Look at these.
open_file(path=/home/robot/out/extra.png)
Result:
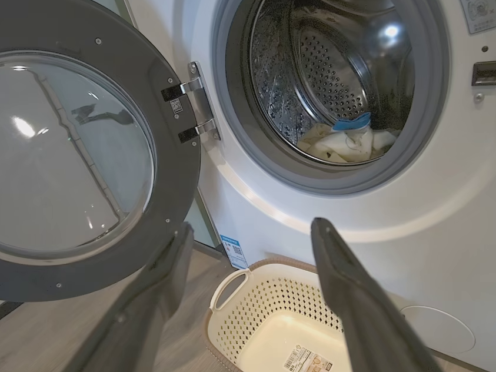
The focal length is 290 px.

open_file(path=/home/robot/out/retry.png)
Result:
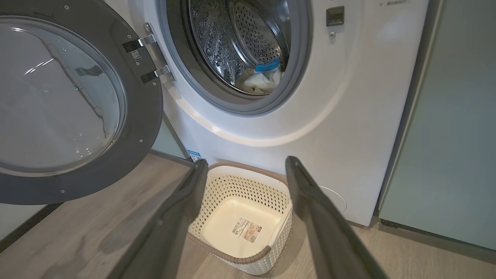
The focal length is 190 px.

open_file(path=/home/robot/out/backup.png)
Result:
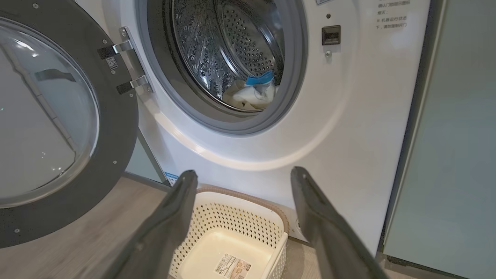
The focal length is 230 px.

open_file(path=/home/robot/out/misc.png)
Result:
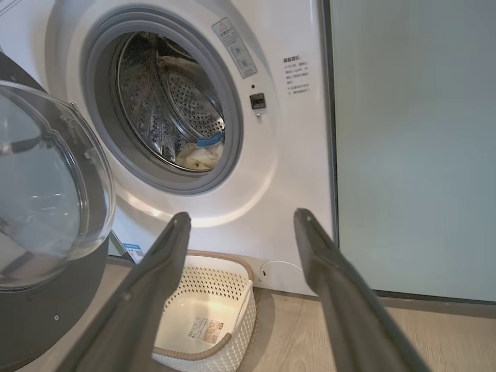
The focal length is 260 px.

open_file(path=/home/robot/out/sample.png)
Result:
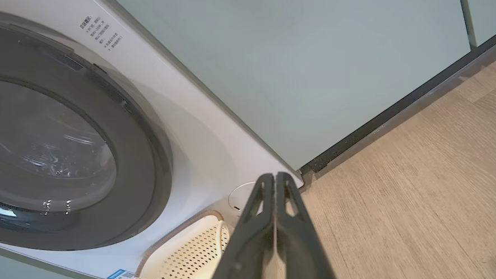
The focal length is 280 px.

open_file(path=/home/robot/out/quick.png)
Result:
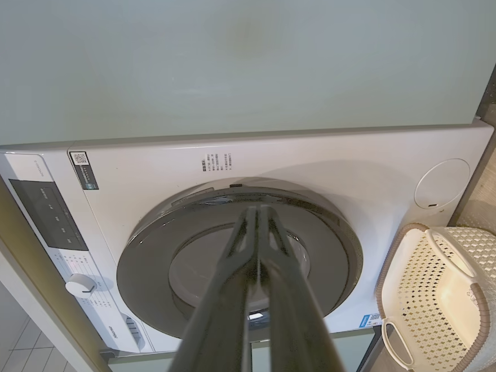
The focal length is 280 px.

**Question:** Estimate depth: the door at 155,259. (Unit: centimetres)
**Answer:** 48.2

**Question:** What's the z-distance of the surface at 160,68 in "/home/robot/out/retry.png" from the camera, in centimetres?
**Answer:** 46.1

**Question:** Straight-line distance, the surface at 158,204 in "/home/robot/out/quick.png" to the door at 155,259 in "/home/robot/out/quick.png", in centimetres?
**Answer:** 10.0

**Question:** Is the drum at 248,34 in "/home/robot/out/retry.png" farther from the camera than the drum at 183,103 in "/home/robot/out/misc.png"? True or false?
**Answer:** false

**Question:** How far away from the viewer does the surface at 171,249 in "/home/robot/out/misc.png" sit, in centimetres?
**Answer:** 8.4

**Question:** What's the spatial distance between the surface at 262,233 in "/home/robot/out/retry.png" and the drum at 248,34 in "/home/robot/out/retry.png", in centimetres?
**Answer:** 63.0

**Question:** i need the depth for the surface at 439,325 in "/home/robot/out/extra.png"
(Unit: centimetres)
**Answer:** 42.9

